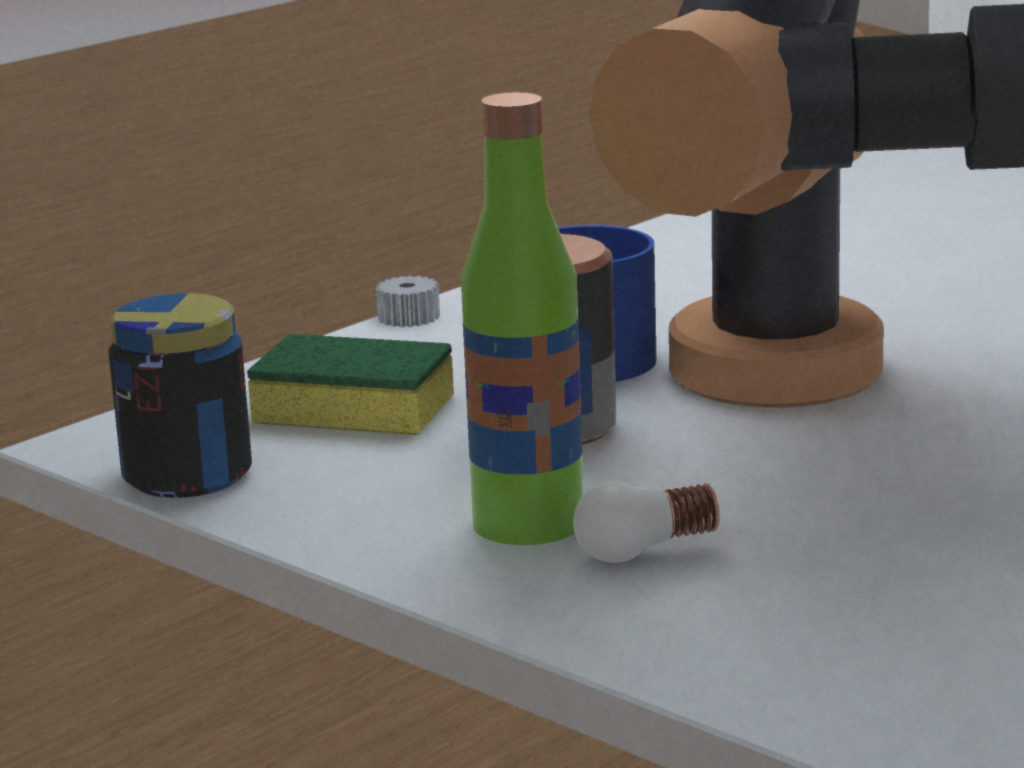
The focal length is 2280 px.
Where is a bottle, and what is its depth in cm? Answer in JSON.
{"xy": [520, 342], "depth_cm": 115.7}
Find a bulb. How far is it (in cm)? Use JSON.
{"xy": [640, 518], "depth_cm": 115.1}
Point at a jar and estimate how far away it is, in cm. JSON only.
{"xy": [179, 395], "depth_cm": 124.8}
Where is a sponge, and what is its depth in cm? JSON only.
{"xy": [351, 383], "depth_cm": 135.0}
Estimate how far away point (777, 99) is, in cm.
118.8
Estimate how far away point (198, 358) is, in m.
1.247
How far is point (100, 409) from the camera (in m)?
3.737
